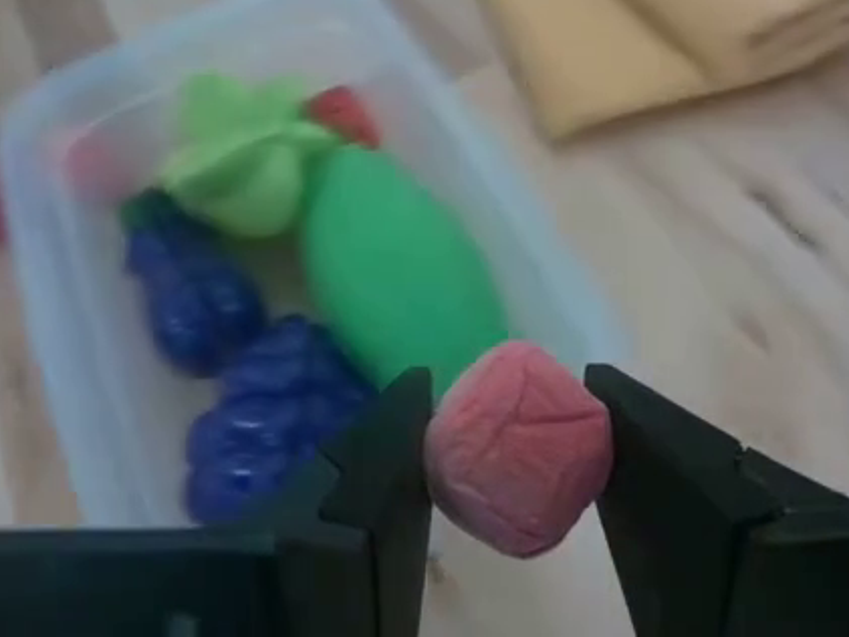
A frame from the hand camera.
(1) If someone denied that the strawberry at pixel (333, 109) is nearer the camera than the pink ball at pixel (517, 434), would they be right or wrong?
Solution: right
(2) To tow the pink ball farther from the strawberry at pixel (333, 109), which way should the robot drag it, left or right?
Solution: right
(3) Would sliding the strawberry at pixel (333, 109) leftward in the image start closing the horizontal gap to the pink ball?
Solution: no
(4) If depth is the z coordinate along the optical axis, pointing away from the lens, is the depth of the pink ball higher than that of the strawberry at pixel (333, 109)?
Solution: no
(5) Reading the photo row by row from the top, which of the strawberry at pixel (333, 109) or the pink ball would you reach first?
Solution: the strawberry
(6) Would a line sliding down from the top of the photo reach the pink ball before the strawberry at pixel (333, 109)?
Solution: no
